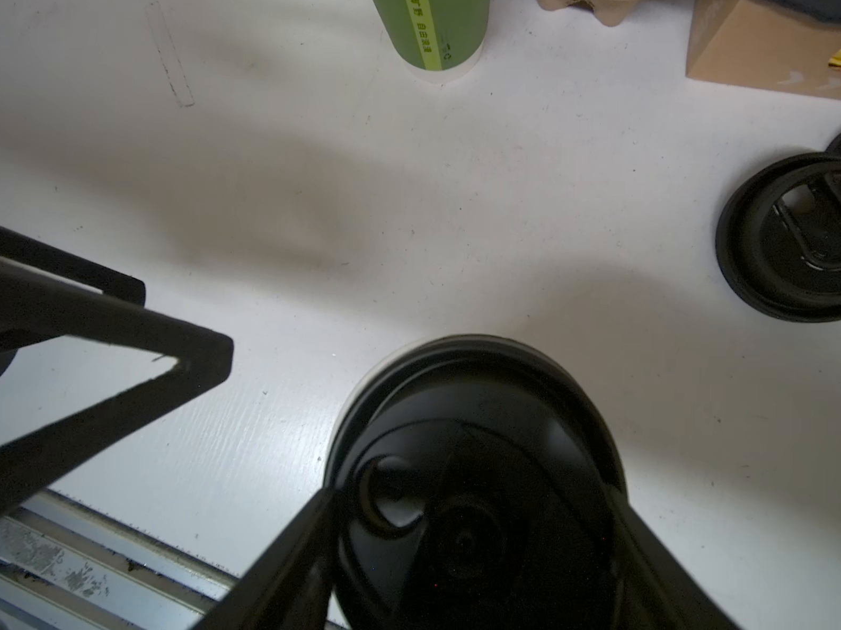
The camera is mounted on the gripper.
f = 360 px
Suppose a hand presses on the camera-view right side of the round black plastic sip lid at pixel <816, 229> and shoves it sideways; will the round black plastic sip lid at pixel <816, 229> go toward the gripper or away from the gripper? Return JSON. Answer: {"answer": "toward the gripper"}
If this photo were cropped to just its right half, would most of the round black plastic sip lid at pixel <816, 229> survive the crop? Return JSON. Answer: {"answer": "yes"}
